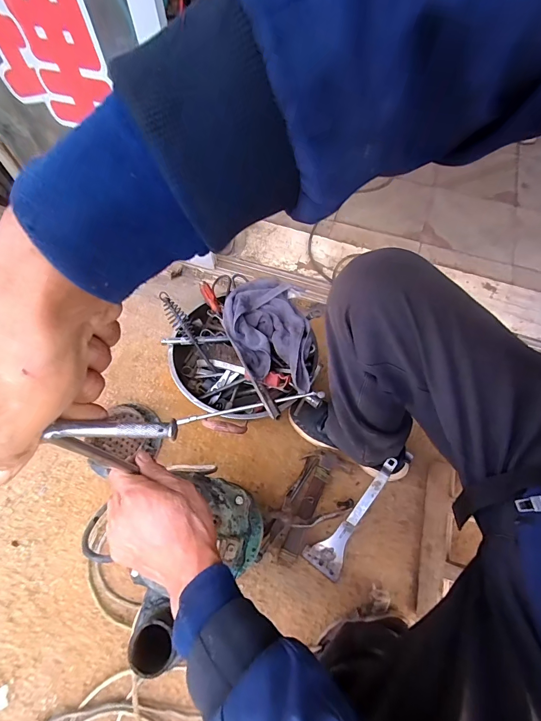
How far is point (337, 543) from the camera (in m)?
0.709
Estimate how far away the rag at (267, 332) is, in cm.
73.6
